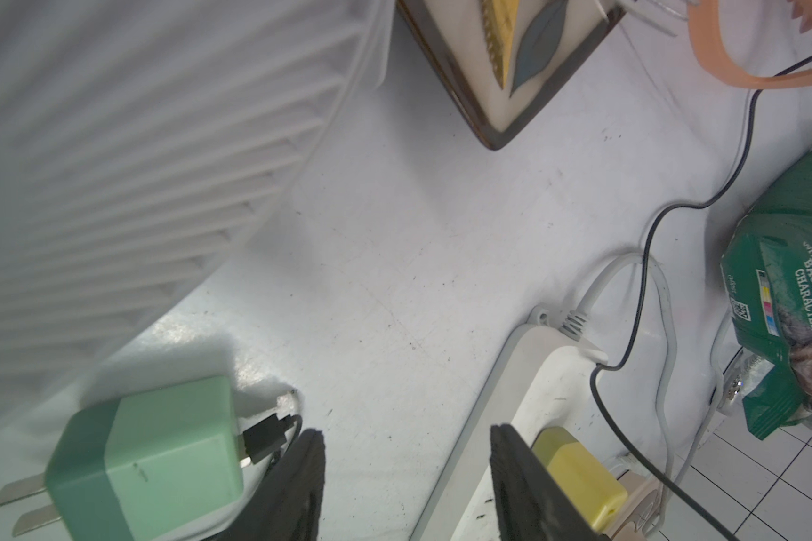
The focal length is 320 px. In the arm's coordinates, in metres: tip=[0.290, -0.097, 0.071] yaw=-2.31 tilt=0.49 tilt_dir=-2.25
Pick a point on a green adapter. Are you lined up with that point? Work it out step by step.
Green adapter: at (149, 454)
Spot straight below the gripper: (330, 330)
Offset right in the image ≈ -0.066 m
Offset up in the image ≈ -0.006 m
Image right, in the arm's axes = (cos(yaw), sin(yaw)) = (cos(-2.31), sin(-2.31)) = (-0.674, -0.739)
Image up, in the arm's axes = (-sin(yaw), cos(yaw)) = (0.739, -0.674)
Move = offset right × image right + offset up × image up = -0.066 × (-0.674, -0.739) + (-0.006) × (0.739, -0.674) = (0.040, 0.053) m
New position = tip + move = (0.290, -0.097) + (0.040, 0.053) = (0.330, -0.044) m
Length of the move = √(0.040² + 0.053²) = 0.066 m
Lined up (within 0.02 m)? 0.066 ≥ 0.02, so no
